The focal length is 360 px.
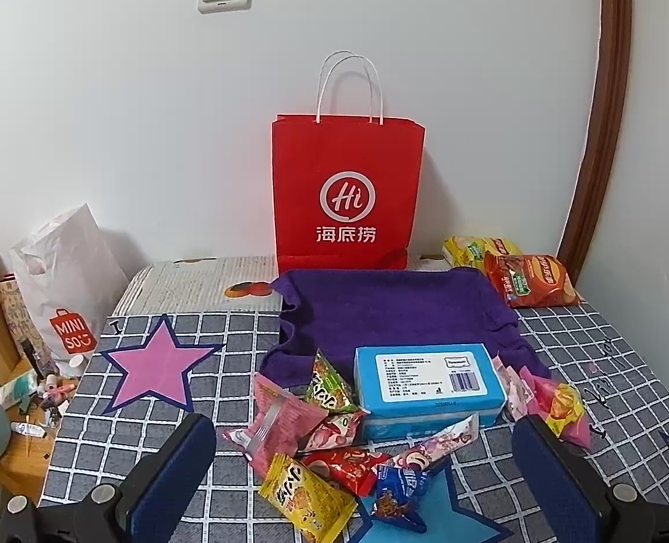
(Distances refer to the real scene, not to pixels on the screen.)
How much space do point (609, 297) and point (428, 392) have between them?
0.64 metres

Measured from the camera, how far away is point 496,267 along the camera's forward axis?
1.919ft

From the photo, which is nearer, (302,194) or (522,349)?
(522,349)

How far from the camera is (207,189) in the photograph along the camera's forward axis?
630 mm

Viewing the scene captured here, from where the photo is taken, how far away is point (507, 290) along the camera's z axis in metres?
0.55

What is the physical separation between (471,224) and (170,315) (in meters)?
0.62

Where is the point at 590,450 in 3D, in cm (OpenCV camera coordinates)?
(30.8, 20.8, 30.8)

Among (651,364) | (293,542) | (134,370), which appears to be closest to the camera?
(293,542)

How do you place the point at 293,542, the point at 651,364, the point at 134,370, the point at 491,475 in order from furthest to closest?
the point at 651,364 → the point at 134,370 → the point at 491,475 → the point at 293,542

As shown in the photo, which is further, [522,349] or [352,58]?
[352,58]

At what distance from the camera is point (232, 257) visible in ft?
2.29

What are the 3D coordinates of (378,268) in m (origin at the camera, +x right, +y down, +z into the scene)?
(0.076, -0.005, 0.620)

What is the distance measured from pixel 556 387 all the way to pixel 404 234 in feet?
1.14

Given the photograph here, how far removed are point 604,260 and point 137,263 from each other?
1055mm

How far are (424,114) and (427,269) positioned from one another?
0.30 meters

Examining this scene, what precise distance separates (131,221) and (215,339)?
1.138 ft

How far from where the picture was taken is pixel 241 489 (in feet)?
0.95

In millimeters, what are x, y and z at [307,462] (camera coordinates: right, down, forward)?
(-29, 183, 311)

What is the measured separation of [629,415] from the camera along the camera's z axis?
1.122 feet

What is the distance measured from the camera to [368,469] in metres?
0.30

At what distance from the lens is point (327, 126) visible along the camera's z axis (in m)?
0.49

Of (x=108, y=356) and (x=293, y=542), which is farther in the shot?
(x=108, y=356)

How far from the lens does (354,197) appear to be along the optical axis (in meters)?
0.55
